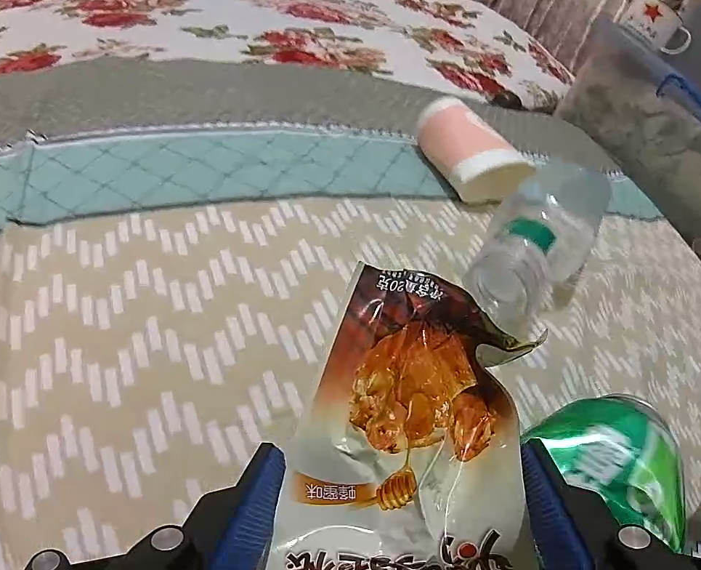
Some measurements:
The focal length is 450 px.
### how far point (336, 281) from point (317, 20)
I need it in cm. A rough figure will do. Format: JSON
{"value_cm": 75}

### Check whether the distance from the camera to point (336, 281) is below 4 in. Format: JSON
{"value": false}

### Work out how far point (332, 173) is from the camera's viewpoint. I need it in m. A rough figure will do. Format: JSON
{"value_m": 0.29}

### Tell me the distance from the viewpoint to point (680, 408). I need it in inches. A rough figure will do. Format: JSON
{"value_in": 10}

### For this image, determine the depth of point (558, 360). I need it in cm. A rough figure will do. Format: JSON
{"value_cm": 24}

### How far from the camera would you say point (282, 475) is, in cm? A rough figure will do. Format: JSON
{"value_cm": 11}

